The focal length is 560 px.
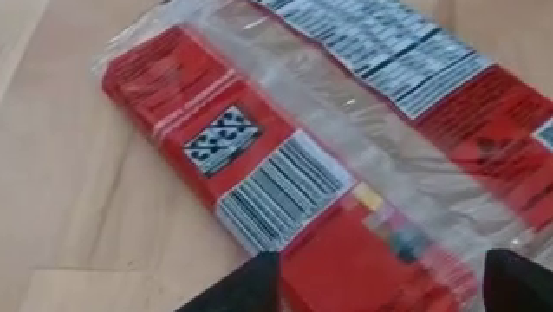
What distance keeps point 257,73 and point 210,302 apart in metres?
0.13

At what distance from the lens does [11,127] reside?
24.2 cm

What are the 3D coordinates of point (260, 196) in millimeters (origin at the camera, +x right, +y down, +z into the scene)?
(-4, 12, 167)

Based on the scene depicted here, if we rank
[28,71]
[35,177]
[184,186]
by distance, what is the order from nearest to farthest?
1. [184,186]
2. [35,177]
3. [28,71]

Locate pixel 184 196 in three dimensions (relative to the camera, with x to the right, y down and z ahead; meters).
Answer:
(-0.031, 0.014, 0.198)

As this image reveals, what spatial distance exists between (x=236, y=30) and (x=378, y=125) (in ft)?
0.24

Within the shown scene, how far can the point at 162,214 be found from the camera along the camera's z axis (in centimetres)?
19.7

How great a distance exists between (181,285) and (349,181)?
0.210ft

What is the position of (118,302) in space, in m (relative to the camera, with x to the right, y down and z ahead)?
(-0.050, 0.047, 0.184)

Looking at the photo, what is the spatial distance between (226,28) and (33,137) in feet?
0.30

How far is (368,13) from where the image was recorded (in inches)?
8.03

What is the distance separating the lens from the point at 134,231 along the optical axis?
19.7cm

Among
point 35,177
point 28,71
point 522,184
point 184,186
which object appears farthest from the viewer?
point 28,71

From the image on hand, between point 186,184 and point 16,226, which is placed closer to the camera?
point 186,184

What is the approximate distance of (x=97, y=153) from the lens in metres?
0.22

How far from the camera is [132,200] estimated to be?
8.03 inches

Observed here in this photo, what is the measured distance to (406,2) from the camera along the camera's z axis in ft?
0.71

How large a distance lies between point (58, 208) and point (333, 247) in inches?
4.41

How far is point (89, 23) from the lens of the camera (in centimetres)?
26.4

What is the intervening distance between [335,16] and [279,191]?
0.249ft

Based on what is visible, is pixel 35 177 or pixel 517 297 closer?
pixel 517 297

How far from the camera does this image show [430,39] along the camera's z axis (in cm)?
19.1

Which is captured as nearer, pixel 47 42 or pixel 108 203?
pixel 108 203
